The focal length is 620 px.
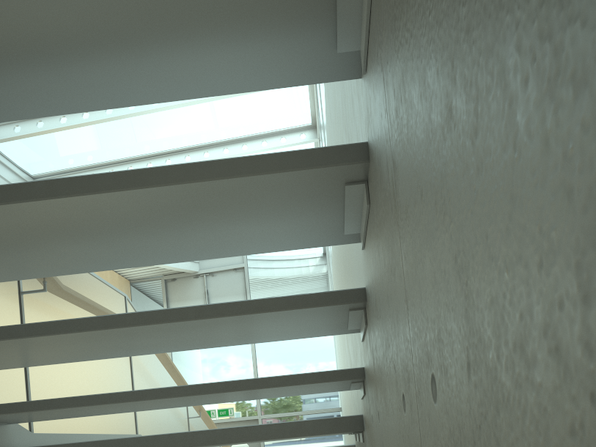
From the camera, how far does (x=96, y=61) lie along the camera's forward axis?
1.17 meters

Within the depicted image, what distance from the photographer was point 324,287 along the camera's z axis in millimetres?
14783

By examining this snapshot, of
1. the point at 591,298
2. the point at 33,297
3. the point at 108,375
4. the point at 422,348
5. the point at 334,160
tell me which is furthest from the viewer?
the point at 108,375

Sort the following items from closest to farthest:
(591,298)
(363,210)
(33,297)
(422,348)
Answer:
1. (591,298)
2. (422,348)
3. (363,210)
4. (33,297)

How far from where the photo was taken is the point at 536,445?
1.03ft

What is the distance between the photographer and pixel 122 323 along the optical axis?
1.67m

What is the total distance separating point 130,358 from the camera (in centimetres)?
437

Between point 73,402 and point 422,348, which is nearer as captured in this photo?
point 422,348

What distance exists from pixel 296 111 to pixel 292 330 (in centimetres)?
815

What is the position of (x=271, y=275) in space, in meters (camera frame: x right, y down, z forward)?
(-0.62, 1.19, 14.96)

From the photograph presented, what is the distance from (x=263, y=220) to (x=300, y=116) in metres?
8.68

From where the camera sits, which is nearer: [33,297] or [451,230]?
[451,230]

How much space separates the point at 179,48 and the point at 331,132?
85.4 inches

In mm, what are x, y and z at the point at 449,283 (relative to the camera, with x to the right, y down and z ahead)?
(128, 49, 537)

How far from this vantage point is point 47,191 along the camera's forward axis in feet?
4.15

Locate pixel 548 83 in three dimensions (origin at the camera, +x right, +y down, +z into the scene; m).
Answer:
(0.11, -0.06, 0.30)

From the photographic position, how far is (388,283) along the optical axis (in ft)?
3.45

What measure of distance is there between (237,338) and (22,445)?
4.46 feet

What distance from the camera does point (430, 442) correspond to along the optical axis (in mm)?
684

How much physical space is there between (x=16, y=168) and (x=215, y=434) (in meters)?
8.46

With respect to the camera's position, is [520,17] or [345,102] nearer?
[520,17]

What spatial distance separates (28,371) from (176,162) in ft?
25.1

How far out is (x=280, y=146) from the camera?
33.8ft
